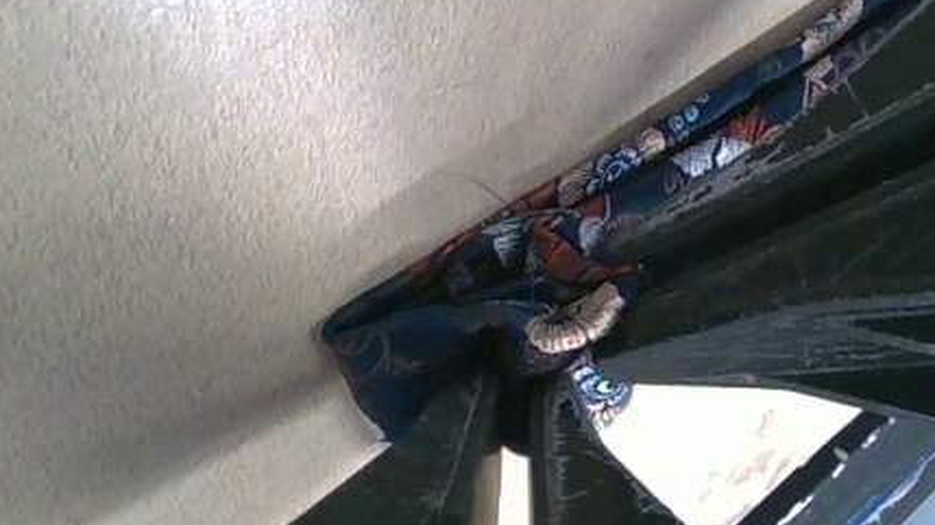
Checking: how far is the cloth seen at column 508, row 295 from my camera right now? In m, please. 0.139 m
